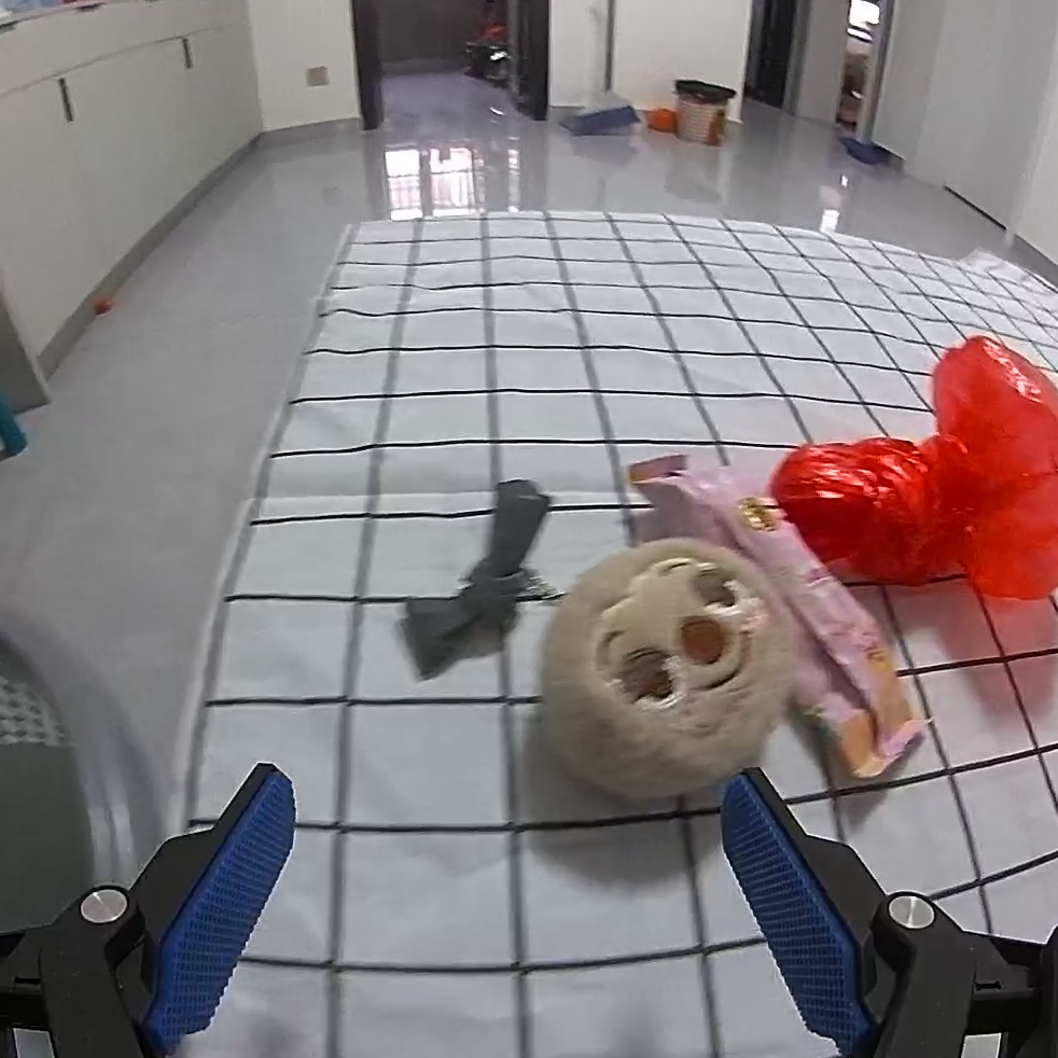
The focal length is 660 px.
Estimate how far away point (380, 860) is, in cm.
16.3
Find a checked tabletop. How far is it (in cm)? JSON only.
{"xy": [616, 333], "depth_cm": 32.1}
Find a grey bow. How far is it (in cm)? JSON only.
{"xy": [482, 589], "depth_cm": 20.2}
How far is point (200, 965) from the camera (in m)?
0.069
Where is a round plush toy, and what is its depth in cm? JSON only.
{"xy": [666, 668], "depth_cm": 15.5}
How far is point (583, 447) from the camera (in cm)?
26.2
